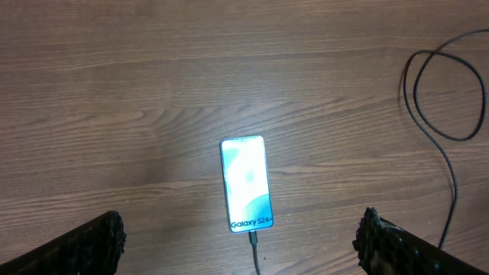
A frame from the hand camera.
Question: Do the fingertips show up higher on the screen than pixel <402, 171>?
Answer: No.

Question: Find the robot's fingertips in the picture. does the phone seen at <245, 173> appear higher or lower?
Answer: Higher.

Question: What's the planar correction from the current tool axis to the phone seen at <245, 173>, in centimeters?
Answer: 0.1 cm to the right; 17.0 cm down.

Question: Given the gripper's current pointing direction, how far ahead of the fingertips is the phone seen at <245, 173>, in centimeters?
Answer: Approx. 28.6 cm.

